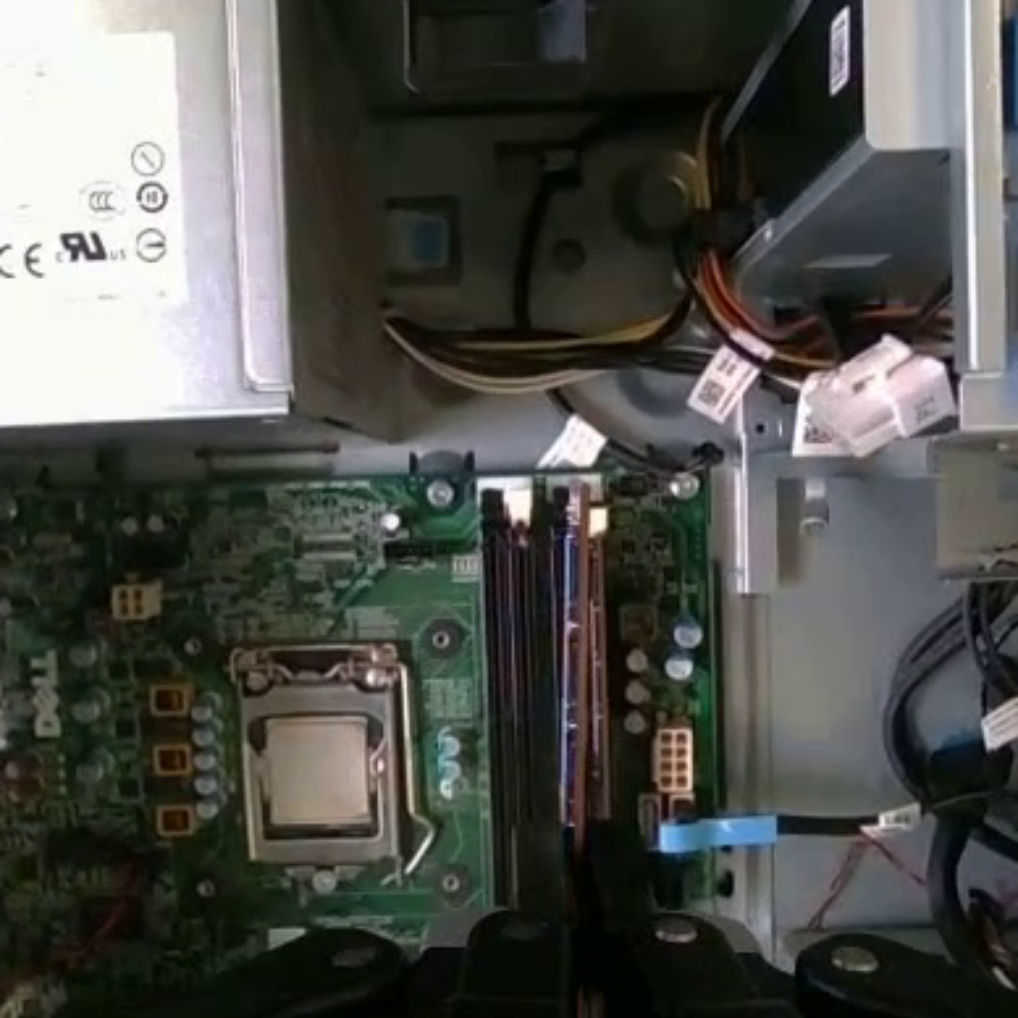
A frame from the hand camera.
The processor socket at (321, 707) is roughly 47 mm across.
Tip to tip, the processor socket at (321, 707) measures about 66 mm.
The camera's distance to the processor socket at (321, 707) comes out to 309 mm.
